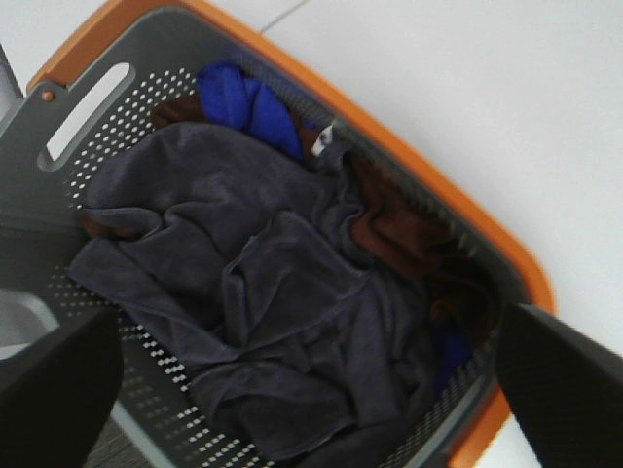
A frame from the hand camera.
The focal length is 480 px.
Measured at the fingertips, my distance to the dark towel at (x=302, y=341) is 31 centimetres.
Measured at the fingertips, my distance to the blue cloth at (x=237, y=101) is 33 centimetres.
